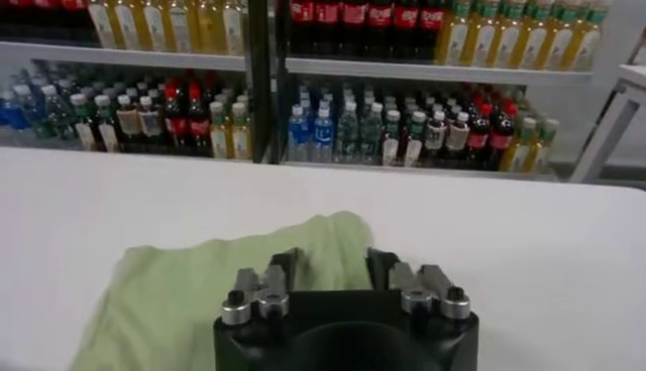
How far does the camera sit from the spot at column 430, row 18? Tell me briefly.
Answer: 858 millimeters or so.
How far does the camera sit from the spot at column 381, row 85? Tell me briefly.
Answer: 1009 millimeters or so.
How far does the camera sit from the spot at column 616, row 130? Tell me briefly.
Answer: 817 millimeters or so.
